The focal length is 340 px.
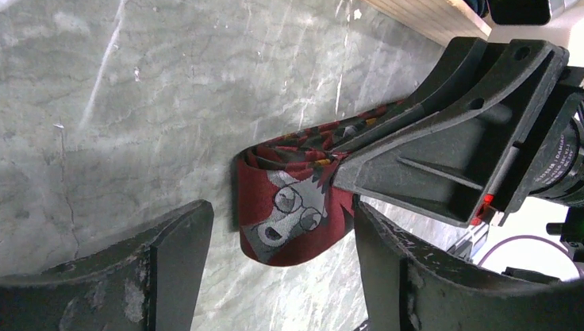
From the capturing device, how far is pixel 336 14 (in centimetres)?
19.2

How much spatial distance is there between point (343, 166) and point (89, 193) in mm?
106

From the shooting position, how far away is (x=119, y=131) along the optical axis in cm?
11.8

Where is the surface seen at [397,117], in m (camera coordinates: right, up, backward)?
(0.059, 0.026, -0.189)

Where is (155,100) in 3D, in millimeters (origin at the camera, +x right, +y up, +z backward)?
(-50, 24, -126)

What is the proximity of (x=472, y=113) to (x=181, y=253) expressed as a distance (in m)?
0.14

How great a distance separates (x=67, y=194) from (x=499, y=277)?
123mm

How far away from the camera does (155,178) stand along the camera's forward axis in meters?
0.13

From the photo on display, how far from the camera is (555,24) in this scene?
19.2 centimetres

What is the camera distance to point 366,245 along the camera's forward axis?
4.74 inches

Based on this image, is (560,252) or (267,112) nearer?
(267,112)

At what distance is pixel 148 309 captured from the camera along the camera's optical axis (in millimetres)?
86

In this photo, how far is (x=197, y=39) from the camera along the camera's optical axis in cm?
13.2

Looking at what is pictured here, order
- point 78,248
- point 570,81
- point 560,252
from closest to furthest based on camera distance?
1. point 78,248
2. point 570,81
3. point 560,252

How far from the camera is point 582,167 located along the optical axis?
199 mm

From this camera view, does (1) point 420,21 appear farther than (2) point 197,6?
Yes

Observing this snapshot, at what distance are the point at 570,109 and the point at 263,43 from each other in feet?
0.51

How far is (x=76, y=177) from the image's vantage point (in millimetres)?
111

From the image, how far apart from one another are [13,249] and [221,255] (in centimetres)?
8.3

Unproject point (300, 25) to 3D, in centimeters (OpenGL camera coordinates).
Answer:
(0.4, 7.1, -17.3)

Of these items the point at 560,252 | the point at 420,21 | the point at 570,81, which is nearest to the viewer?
the point at 570,81

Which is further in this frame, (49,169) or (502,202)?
(502,202)

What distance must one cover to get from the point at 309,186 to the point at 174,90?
6.7 centimetres
